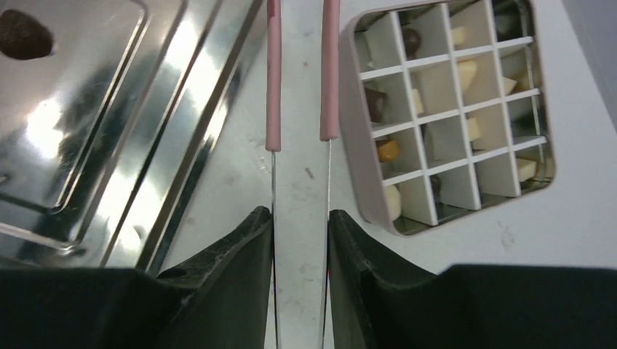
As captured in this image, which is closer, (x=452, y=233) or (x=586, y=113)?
(x=452, y=233)

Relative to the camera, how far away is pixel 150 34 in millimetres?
249

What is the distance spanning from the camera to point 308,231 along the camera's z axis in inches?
11.59

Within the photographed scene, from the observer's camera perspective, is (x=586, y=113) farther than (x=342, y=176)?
Yes

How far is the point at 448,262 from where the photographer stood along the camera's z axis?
0.337 m

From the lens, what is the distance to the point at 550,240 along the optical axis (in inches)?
14.78

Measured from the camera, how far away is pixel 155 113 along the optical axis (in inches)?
10.00

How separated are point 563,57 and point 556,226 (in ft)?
0.656

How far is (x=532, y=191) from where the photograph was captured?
0.295 meters

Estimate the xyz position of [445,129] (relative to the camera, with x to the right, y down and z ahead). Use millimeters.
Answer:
(127, -40, 287)

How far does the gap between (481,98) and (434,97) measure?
0.146 ft

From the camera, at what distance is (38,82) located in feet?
0.761

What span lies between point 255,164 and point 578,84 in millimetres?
396

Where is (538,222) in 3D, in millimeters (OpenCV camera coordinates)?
(275, 57, 369)

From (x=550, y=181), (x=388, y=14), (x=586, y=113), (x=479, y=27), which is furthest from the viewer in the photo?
(x=586, y=113)

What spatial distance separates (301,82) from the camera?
28.4 centimetres

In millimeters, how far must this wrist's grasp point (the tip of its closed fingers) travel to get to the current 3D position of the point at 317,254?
160

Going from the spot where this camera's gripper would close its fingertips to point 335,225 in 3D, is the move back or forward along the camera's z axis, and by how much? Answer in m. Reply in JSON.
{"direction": "back", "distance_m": 0.035}

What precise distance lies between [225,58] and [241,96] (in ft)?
0.110

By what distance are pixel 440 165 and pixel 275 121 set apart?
0.606ft

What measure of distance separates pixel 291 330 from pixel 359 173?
0.526 feet

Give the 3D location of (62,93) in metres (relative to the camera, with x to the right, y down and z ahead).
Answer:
(-0.185, -0.061, 0.236)

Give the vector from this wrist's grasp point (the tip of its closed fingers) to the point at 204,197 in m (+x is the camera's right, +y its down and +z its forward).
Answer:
(-0.083, 0.002, 0.118)

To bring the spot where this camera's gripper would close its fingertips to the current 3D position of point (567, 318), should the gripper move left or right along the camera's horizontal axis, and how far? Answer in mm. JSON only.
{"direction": "right", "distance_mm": 29}

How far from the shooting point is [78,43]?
0.237 m

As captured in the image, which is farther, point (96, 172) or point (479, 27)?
point (479, 27)

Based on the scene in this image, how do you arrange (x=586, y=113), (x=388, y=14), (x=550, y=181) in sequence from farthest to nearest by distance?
(x=586, y=113)
(x=550, y=181)
(x=388, y=14)
